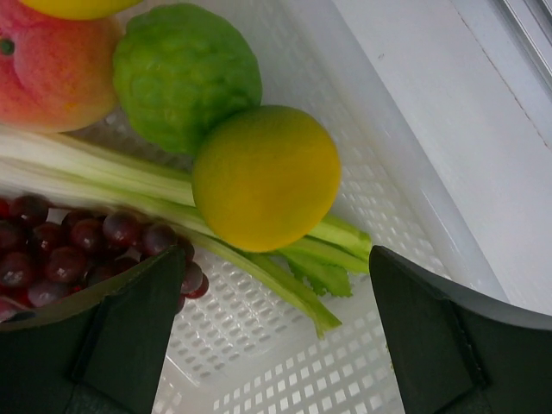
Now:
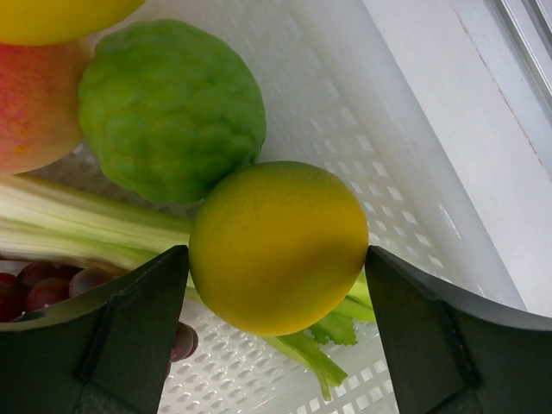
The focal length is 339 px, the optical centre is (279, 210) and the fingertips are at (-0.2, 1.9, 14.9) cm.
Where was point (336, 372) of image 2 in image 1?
[331, 319]
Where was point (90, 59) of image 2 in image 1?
[122, 35]
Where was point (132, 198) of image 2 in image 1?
[151, 150]
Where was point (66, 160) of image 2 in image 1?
[103, 127]
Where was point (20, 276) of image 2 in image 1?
[63, 221]
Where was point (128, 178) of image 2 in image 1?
[149, 127]
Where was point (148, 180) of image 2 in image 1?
[164, 129]
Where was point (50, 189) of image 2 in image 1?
[89, 145]
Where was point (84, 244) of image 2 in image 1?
[115, 192]
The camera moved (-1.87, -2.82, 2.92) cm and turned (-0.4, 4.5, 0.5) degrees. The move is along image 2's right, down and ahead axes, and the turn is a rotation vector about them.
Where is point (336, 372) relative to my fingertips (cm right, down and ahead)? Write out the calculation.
In image 1: (331, 319)
Lens distortion: small
Corrected for the turn = (331, 319) rotated by (0.4, -4.5, -0.5) degrees = (305, 315)
Shift in y = 315 − 372 = -57 px
Pixels from centre = 315 − 210 = 105 px
Depth = (focal length × move down − pixels from centre × move ahead) / shift = (339 × (-2.82) − 105 × 2.92) / (-57) = (-955.98 − 306.6) / (-57) = -1262.58 / (-57) = 22.2 cm
Right of the camera = (x − centre x) × depth / focal length = (336 − 279) × 22.2 / 339 = 3.7 cm
Down from the camera = (y − centre y) × depth / focal length = (372 − 210) × 22.2 / 339 = 10.6 cm
From the fingertips = (right, down, depth) − fingertips = (3.7, 10.6, 22.2) − (-0.2, 1.9, 14.9) = (3.9, 8.7, 7.3) cm
Would the fingertips close on that exact spot? no
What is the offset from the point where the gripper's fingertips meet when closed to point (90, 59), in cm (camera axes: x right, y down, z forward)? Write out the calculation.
In image 1: (122, 35)
Lens distortion: small
Corrected for the turn = (122, 35) rotated by (0.4, -4.5, -0.5) degrees = (86, 26)
Shift in y = 26 − 59 = -33 px
Pixels from centre = 26 − 210 = -184 px
Depth = (focal length × move down − pixels from centre × move ahead) / shift = (339 × (-2.82) − (-184) × 2.92) / (-33) = (-955.98 − (-537.28)) / (-33) = -418.7 / (-33) = 12.7 cm
Right of the camera ≈ -7.2 cm
Down from the camera ≈ -5.8 cm
From the fingertips = (right, down, depth) − fingertips = (-7.2, -5.8, 12.7) − (-0.2, 1.9, 14.9) = (-7.0, -7.7, -2.2) cm
Would the fingertips close on that exact spot? no
